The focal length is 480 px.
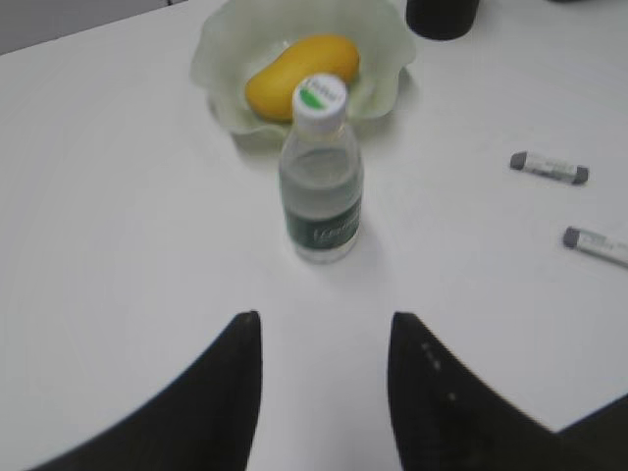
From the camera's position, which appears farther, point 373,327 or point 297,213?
point 373,327

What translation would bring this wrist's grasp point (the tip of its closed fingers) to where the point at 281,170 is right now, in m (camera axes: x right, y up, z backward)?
(-0.025, 0.067, -0.200)

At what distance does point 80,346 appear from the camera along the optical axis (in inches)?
14.89

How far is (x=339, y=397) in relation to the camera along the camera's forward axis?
353 mm

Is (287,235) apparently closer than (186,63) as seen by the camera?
Yes

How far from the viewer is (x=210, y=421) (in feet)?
0.240

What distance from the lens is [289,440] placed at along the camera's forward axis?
34.1cm

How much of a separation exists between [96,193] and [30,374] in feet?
0.535

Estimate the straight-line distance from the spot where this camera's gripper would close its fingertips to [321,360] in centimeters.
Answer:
25.8

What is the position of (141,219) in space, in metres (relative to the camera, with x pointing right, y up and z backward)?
(-0.154, -0.001, -0.434)

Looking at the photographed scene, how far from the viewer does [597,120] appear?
47.4cm

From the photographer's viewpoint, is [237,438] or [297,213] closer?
[237,438]

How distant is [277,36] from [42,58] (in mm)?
264

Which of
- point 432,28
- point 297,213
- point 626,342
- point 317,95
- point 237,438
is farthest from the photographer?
point 432,28

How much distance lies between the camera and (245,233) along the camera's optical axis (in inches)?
16.70

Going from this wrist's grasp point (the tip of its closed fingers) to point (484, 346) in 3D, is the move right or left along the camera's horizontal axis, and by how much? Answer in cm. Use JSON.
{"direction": "right", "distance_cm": 12.7}

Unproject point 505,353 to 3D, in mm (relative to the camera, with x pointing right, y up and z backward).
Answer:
(144, -102, -366)

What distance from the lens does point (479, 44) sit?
0.530 meters

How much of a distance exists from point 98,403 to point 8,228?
188 mm

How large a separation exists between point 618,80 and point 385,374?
0.390 m

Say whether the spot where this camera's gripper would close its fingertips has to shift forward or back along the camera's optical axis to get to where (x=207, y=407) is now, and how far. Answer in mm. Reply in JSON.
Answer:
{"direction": "back", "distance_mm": 43}

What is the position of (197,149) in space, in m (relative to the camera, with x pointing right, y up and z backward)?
(-0.114, 0.067, -0.472)

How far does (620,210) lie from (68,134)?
522 mm

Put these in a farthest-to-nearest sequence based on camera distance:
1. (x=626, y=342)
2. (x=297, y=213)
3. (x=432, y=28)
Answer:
(x=432, y=28)
(x=626, y=342)
(x=297, y=213)

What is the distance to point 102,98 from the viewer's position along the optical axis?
51.0cm

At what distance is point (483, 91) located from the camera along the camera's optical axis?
19.55 inches

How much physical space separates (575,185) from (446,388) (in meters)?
0.418
